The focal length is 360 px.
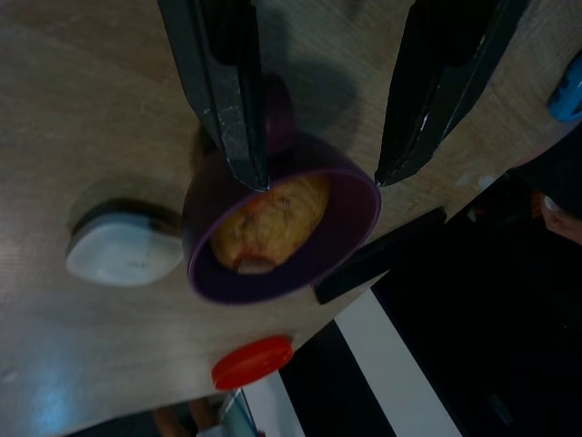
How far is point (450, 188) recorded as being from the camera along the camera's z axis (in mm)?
415

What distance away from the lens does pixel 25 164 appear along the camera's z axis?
163 millimetres

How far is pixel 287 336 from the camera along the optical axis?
0.548 m

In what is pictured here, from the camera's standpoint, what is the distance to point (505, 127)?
13.93 inches

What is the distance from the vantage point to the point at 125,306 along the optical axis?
29.0 cm

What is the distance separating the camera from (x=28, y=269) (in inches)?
8.30

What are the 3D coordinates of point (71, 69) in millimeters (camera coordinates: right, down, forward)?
(-88, -62, 142)

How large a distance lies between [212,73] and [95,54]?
10.6 centimetres

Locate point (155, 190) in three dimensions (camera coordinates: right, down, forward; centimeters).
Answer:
(-8.1, -2.0, 21.6)

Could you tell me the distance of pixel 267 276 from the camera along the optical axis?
235 mm

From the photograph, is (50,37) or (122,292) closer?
(50,37)

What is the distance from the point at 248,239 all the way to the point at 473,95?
14.0 cm

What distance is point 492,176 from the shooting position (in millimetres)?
437

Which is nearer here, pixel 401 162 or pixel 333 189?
pixel 401 162

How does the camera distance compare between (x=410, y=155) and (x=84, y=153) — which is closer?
(x=410, y=155)

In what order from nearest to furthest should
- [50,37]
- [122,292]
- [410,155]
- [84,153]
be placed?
[410,155] → [50,37] → [84,153] → [122,292]

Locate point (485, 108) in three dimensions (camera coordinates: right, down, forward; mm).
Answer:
(171, -101, 312)

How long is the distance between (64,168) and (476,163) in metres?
0.384

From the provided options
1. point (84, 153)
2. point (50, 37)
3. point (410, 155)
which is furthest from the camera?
point (84, 153)

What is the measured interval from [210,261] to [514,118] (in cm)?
32.6

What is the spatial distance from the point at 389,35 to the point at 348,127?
64 mm

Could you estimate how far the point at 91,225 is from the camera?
0.656 feet

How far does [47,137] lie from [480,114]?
0.324 m
